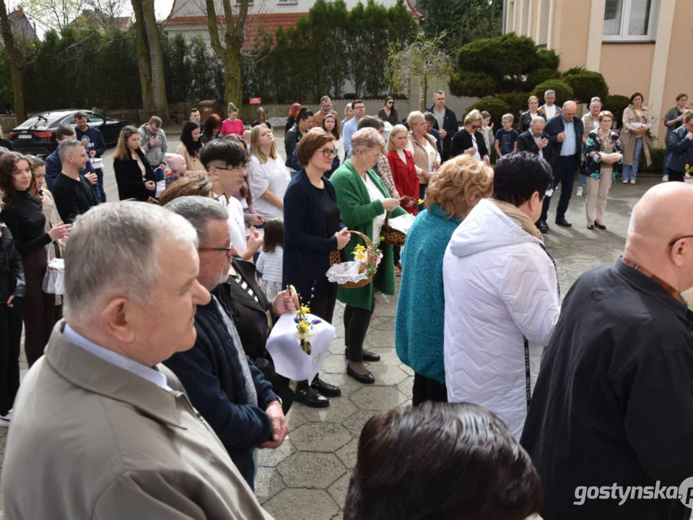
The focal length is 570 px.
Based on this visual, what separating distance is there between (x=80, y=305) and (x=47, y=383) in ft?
0.62

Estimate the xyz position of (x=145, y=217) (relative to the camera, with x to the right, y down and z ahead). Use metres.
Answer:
(-0.48, -0.10, 1.36)

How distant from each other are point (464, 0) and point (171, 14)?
19.9 metres

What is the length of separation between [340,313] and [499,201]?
155 inches

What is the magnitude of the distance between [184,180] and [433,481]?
2303 millimetres

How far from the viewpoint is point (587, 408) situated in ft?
6.39

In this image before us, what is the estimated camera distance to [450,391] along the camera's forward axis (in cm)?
294

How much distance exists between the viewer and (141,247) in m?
1.32

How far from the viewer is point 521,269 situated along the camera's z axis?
257 centimetres

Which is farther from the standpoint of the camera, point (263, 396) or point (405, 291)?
point (405, 291)

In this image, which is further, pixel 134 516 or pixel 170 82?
pixel 170 82

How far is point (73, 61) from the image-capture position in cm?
2939

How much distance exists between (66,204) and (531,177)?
4.48 metres

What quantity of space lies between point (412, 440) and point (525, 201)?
1.82 meters

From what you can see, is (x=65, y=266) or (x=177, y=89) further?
(x=177, y=89)

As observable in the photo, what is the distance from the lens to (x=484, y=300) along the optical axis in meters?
2.67

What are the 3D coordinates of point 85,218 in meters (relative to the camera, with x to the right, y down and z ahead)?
(-0.63, -0.10, 1.37)

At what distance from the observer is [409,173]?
6.83 metres

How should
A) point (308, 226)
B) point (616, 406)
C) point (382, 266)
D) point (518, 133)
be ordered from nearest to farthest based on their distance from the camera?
point (616, 406) < point (308, 226) < point (382, 266) < point (518, 133)

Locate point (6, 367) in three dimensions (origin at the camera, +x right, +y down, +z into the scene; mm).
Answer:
(-2414, 765, 3986)

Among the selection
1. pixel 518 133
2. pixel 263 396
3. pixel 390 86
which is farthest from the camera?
pixel 390 86

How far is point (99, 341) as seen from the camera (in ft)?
4.34

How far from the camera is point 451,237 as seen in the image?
296 cm
